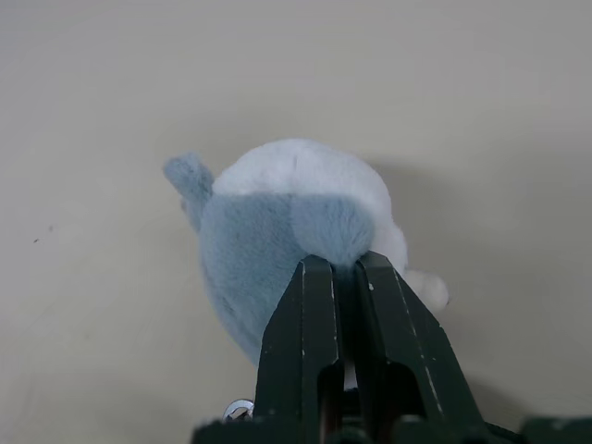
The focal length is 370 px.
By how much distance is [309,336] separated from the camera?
0.064 m

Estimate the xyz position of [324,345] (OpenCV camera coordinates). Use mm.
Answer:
(6, 21, 62)

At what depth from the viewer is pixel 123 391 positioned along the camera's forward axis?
6.21 inches

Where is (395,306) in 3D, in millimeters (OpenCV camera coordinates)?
(20, 16, 70)

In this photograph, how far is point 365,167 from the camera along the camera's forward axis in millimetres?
108

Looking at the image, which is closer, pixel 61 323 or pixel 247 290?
pixel 247 290

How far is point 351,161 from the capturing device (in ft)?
0.351

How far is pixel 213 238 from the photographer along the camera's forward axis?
0.110 meters

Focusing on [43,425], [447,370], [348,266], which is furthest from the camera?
[43,425]

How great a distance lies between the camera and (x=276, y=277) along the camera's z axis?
0.328 ft

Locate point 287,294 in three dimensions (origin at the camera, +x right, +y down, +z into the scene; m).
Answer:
(-0.001, 0.015, 0.074)

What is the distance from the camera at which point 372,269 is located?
0.080 meters

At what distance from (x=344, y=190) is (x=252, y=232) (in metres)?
0.028

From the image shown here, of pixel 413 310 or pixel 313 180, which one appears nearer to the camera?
pixel 413 310

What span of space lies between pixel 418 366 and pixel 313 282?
0.026 meters

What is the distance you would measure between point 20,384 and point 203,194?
0.482 feet

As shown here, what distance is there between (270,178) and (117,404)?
12.5cm

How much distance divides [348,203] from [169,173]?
65 millimetres

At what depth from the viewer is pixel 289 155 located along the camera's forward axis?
109 mm

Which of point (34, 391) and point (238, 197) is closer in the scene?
point (238, 197)

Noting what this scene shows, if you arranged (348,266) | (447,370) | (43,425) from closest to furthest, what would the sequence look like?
(447,370)
(348,266)
(43,425)

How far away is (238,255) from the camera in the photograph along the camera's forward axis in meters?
0.104
